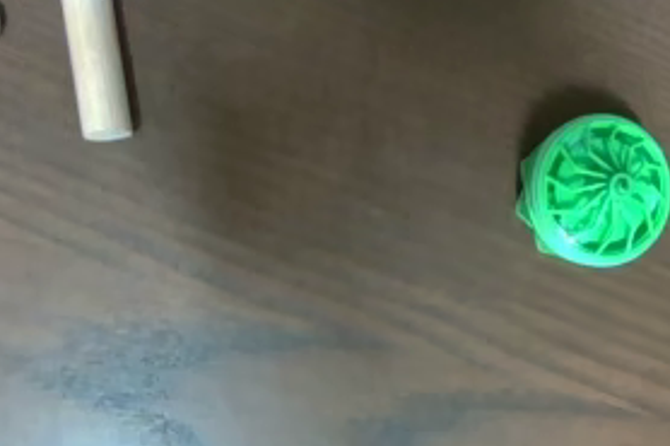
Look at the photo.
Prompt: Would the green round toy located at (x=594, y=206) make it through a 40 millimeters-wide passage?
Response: No

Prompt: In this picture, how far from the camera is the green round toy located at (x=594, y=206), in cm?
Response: 26

